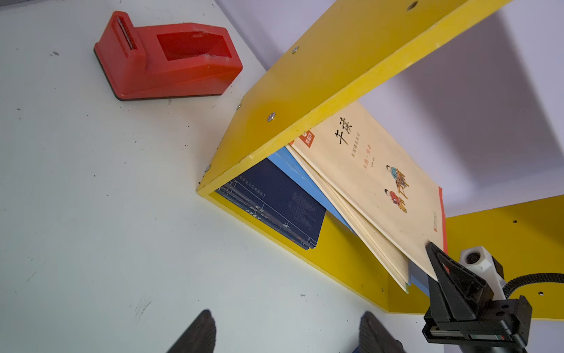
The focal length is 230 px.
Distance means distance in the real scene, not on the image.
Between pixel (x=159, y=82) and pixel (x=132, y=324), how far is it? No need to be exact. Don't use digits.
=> twenty-five centimetres
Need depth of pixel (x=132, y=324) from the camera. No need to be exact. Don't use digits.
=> twenty-two centimetres
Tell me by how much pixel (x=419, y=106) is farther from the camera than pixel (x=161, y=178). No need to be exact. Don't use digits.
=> nineteen centimetres
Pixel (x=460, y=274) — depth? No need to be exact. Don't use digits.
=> twenty-nine centimetres
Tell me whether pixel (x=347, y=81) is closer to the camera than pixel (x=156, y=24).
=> yes
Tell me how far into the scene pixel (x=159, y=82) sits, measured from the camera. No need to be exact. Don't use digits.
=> twenty-eight centimetres
